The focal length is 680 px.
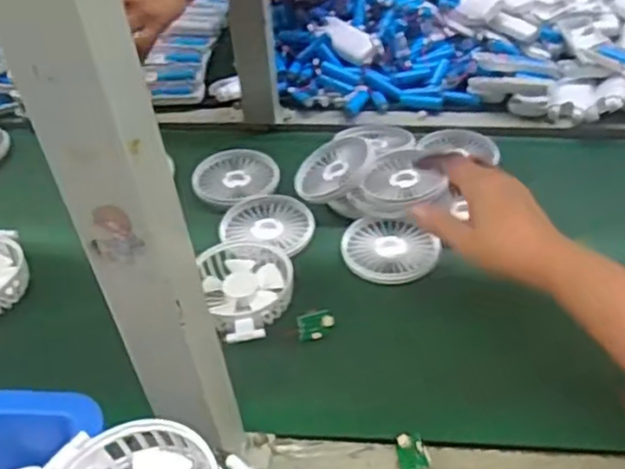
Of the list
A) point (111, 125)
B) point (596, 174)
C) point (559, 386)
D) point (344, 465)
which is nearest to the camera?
point (111, 125)

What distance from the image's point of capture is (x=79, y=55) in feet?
0.865

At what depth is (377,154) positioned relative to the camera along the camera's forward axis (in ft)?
2.221

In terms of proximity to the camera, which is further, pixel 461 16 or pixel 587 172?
pixel 461 16

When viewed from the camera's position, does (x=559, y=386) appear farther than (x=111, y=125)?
Yes

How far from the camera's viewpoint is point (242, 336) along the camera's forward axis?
54.5 cm

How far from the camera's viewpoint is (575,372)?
58.9 centimetres

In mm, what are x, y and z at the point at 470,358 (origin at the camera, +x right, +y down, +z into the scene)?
(146, 115, 629)

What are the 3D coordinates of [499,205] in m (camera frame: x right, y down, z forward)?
(0.131, -0.020, 0.474)

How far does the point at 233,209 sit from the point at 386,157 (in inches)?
6.26

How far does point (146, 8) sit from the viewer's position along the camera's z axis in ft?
2.344

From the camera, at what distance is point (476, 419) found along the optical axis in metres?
0.624

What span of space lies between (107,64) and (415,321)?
43.2cm

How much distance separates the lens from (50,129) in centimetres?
28.6

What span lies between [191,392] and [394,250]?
0.275m

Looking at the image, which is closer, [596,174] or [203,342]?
[203,342]

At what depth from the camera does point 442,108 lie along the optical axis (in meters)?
0.773

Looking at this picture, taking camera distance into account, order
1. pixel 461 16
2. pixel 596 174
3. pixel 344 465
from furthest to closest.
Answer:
pixel 461 16 > pixel 596 174 > pixel 344 465

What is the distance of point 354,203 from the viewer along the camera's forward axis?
2.139ft

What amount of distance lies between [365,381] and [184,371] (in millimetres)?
291

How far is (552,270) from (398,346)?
232 mm

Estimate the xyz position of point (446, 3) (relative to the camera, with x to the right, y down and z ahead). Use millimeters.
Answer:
(173, -298, 870)

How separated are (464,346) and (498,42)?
0.392 meters
